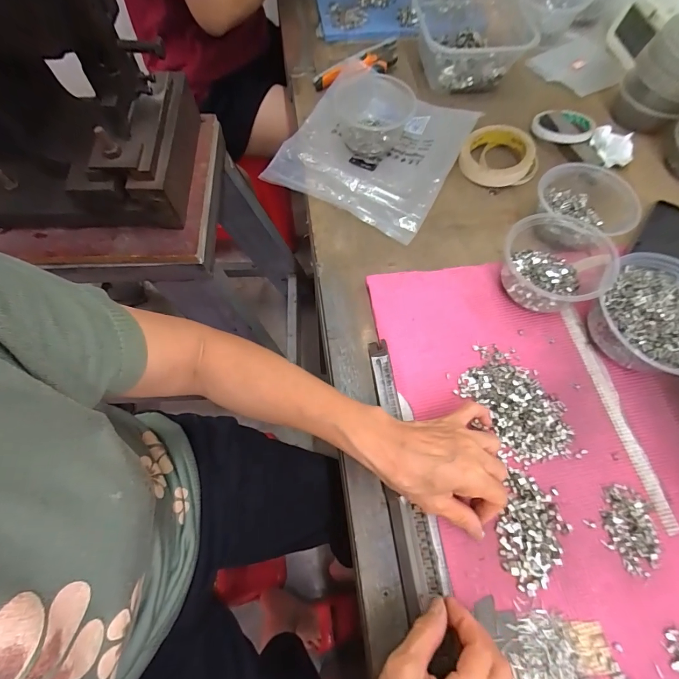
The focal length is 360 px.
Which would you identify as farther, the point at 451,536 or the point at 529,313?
the point at 529,313

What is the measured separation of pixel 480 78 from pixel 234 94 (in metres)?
0.545

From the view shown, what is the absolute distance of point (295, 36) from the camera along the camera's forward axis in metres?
0.666

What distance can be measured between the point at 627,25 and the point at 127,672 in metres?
1.131

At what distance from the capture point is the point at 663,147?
0.560 metres

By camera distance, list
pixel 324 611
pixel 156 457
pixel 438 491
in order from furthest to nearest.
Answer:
pixel 324 611 → pixel 156 457 → pixel 438 491

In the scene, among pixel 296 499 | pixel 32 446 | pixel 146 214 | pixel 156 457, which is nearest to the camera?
pixel 32 446

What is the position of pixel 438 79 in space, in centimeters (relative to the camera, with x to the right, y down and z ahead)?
(16.1, -42.6, 59.5)

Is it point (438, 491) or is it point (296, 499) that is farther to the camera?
point (296, 499)

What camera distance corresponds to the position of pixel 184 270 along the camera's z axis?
0.538 metres

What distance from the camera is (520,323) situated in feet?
1.396

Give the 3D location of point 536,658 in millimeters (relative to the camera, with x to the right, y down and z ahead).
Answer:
(161, 262, 302)

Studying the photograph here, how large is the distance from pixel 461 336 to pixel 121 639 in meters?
0.403

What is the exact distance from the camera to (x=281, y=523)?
21.53 inches

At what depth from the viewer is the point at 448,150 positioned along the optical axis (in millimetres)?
520

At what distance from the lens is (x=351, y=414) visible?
32.2 centimetres

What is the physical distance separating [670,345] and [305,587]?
91.5cm

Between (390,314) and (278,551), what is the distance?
15.94 inches

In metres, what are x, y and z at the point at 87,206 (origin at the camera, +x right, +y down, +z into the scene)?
(-0.334, -0.175, 0.470)

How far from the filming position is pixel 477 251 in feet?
1.579

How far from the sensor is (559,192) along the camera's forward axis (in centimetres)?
47.7

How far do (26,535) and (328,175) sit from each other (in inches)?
19.39

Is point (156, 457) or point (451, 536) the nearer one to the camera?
point (451, 536)
